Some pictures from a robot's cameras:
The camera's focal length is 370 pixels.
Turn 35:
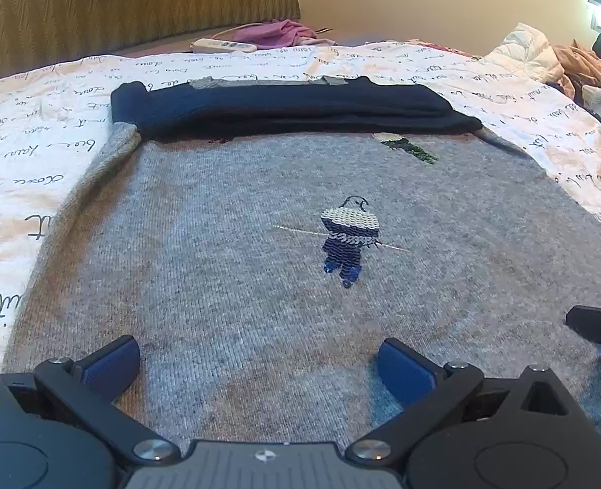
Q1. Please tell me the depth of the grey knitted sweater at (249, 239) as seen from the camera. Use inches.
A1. 7.7 inches

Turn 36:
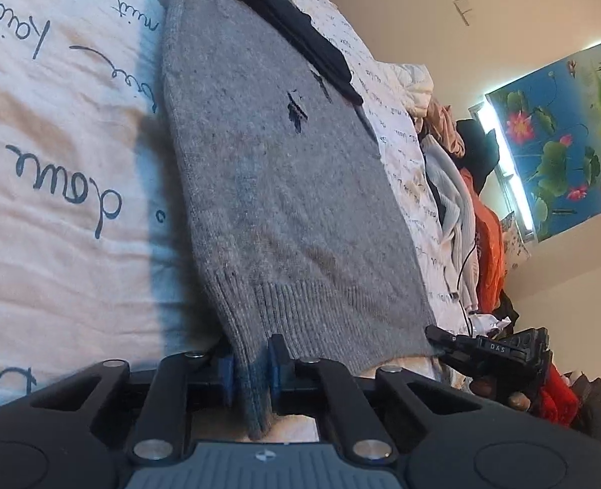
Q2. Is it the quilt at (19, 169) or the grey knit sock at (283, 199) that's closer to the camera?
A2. the quilt

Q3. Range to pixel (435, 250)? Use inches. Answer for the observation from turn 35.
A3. 7.9 inches

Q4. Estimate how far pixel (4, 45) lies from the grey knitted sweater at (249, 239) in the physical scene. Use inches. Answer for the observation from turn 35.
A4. 37.5 inches

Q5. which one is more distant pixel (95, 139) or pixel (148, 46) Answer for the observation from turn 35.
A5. pixel (148, 46)

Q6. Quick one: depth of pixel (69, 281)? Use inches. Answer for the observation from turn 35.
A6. 6.0 inches

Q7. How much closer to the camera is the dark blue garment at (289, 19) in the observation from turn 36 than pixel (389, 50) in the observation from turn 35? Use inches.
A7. 13.4 inches

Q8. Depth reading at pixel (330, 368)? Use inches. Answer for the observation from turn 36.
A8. 3.9 inches

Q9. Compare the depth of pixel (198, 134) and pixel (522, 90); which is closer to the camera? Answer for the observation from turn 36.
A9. pixel (198, 134)

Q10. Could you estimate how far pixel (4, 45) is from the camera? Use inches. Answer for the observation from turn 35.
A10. 23.9 inches

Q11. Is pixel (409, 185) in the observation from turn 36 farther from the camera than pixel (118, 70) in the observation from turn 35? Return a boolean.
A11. true

